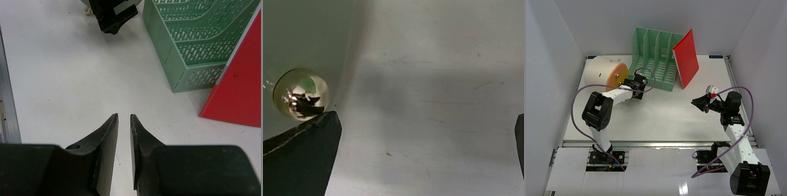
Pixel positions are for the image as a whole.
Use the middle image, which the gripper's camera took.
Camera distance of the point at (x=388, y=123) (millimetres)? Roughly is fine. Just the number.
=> 202
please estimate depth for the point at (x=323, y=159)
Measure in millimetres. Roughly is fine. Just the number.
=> 139
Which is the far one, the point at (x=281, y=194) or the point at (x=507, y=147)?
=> point at (x=507, y=147)
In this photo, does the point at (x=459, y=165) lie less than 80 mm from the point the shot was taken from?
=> No
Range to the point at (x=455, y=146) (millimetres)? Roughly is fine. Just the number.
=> 182
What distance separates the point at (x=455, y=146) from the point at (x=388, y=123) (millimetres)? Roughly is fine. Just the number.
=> 45
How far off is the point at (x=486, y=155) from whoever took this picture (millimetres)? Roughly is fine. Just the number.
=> 174
